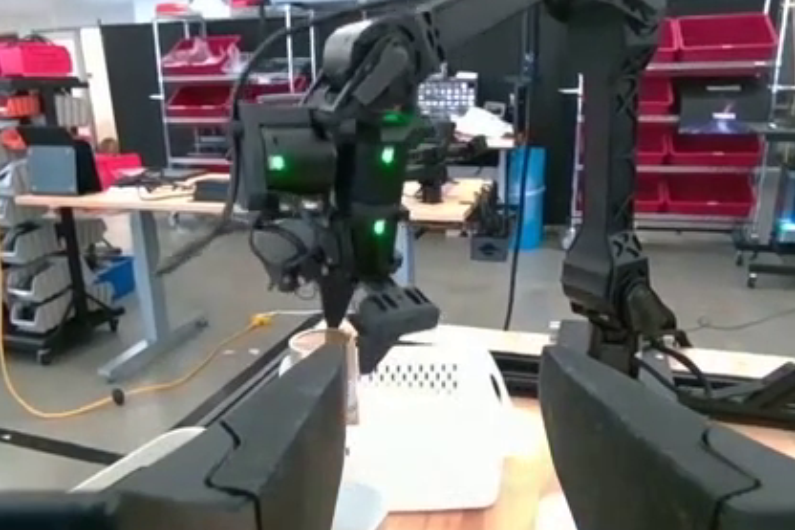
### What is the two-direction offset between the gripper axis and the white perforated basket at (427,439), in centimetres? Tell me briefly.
Shift 2 centimetres to the right and 23 centimetres down.

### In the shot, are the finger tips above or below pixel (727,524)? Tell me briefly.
In the shot, the finger tips are above pixel (727,524).

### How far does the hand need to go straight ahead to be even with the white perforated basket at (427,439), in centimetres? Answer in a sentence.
The forward offset of the white perforated basket at (427,439) from the gripper's fingertips along the tool axis is 30 centimetres.

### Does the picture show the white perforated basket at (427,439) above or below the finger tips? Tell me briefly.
The white perforated basket at (427,439) appears below the finger tips in the picture.

